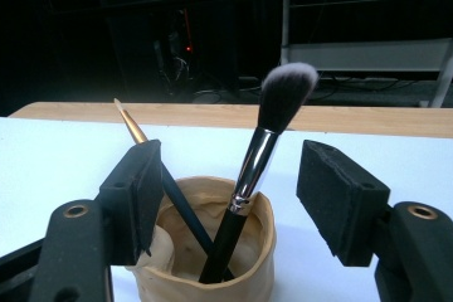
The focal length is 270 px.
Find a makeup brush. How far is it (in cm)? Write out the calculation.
Position in the image: (253, 170)
Edges: (207, 256), (298, 63)
Size in the image = sqrt((298 - 207)^2 + (256 - 63)^2) = 213 px
Physical size ≈ 11.1 cm
Distance from the camera = focal length * physical size / size in the image = 270 * 11.1 / 213 = 14.1 cm
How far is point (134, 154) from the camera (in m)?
0.090
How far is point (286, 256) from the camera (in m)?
0.198
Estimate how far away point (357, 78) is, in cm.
184.6
